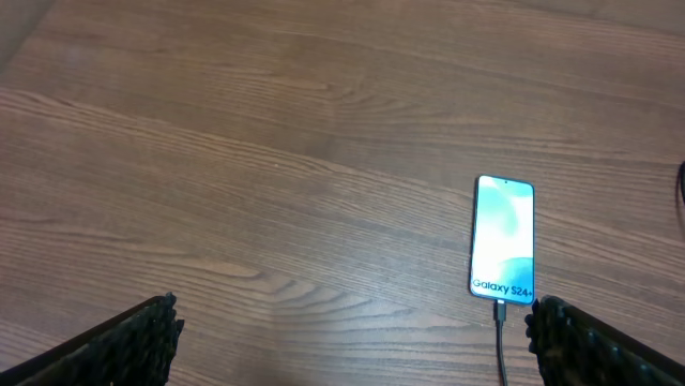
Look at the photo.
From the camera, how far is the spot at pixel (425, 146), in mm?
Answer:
485 mm
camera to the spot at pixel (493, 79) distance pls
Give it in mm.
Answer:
532 mm
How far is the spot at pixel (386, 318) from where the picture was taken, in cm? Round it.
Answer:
40 cm
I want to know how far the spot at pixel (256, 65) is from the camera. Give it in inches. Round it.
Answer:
21 in
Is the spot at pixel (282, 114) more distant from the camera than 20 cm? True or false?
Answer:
True
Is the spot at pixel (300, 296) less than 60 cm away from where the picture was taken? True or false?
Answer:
True
